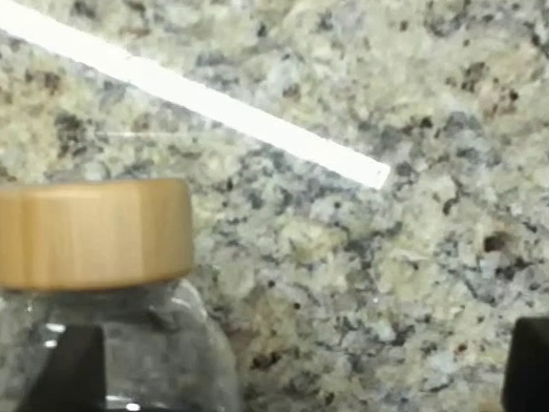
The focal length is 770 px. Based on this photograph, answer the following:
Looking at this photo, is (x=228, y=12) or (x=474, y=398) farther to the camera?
(x=474, y=398)

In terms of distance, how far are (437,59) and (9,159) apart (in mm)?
132

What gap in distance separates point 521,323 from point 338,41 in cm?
11.0

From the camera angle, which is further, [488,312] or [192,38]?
[488,312]

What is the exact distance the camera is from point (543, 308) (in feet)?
0.854

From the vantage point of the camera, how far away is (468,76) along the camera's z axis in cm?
25.1

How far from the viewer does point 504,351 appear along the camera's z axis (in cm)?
25.8

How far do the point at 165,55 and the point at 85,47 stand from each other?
0.023 m

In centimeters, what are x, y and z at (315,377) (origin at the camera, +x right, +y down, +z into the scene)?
(1.3, 5.4, 24.3)

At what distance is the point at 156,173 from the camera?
0.753ft

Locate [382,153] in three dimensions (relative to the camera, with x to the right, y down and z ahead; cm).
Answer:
(3.2, -1.5, 24.5)

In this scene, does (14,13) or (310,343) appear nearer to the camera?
(14,13)

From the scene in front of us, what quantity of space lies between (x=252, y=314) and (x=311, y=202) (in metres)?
0.039

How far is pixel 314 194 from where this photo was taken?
0.240 meters

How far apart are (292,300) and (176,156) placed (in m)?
0.057

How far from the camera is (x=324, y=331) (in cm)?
24.3

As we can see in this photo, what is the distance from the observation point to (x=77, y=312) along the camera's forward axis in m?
0.165

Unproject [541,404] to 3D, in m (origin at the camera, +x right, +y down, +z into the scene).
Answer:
(0.051, 0.038, 0.155)

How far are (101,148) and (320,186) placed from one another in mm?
68

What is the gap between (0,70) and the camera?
21.5cm

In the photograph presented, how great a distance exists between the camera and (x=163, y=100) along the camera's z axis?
0.228 metres
